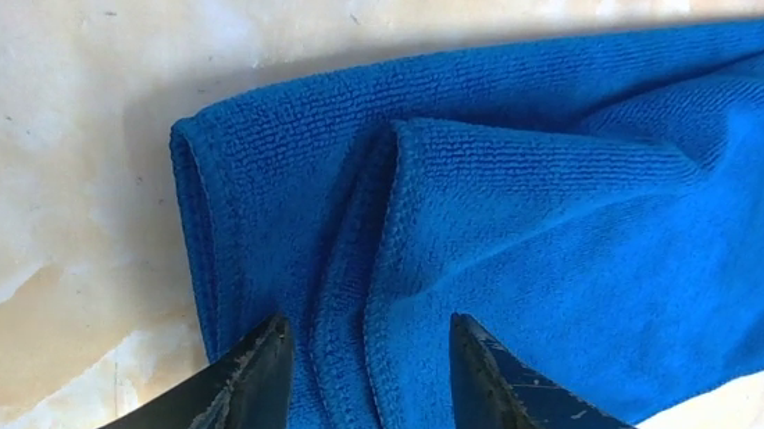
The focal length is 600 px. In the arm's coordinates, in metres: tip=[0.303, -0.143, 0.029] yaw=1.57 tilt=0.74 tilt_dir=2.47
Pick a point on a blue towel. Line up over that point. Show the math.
Blue towel: pixel (599, 190)
Going straight down, the gripper lands at: (367, 328)
Error right in the image ≈ 0.065 m
Error up in the image ≈ 0.030 m
Image right, in the arm's axes = (cos(yaw), sin(yaw)) = (cos(1.57), sin(1.57)) = (0.001, 1.000)
Image up, in the arm's axes = (-sin(yaw), cos(yaw)) = (-1.000, 0.001)
Move = error right × image right + error up × image up = 0.065 × (0.001, 1.000) + 0.030 × (-1.000, 0.001) = (-0.030, 0.065) m
Goal = tip + move = (0.303, -0.143) + (-0.030, 0.065) = (0.273, -0.078) m
Length of the move = √((-0.030)² + 0.065²) = 0.072 m
Lined up to begin with (within 0.02 m)? 0.072 ≥ 0.02, so no
